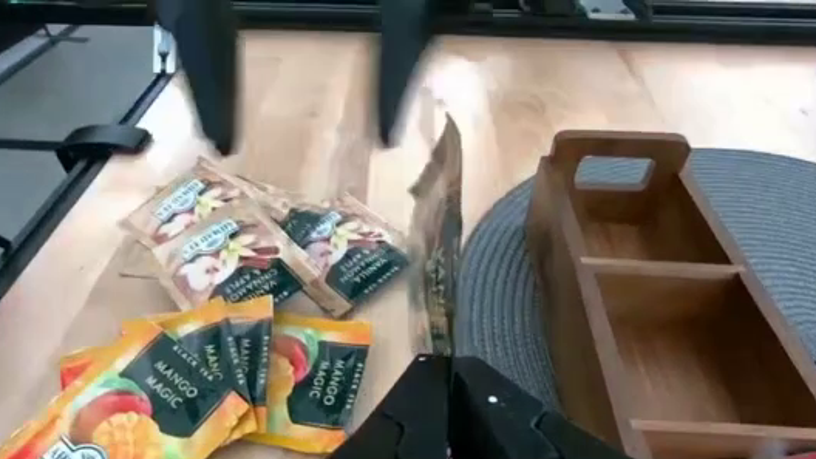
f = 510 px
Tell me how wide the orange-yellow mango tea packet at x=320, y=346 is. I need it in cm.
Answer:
Something like 3.9 centimeters.
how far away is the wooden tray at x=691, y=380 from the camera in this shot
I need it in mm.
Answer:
It's 221 millimeters away.
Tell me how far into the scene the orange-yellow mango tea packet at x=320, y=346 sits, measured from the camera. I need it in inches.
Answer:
I'd estimate 9.2 inches.
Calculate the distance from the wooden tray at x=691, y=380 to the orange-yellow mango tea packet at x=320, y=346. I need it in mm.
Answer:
It comes to 167 millimeters.
